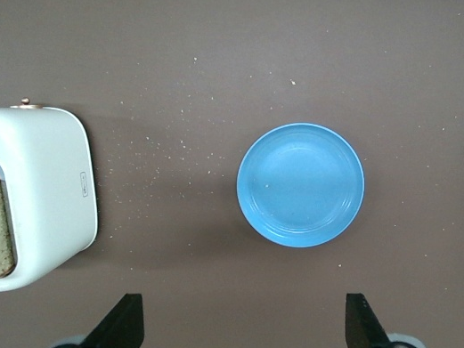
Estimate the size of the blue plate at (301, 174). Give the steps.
Actual span ≈ 19.8 cm
Opposite edges: (237, 185), (363, 185)
Span in the image = 363 - 237 = 126 px
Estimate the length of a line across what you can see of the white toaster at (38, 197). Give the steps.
Actual span ≈ 23.0 cm
Opposite edges: (38, 106), (38, 278)
Span in the image = 278 - 106 = 172 px
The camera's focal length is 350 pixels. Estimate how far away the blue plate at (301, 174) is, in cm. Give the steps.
Depth = focal length * actual span / span in the image = 350 * 19.8 / 126 = 55.0 cm
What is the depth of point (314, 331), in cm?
60.4
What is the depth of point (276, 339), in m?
0.606
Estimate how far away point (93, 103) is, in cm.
53.8
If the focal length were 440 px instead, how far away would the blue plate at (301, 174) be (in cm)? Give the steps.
Depth = focal length * actual span / span in the image = 440 * 19.8 / 126 = 69.1 cm
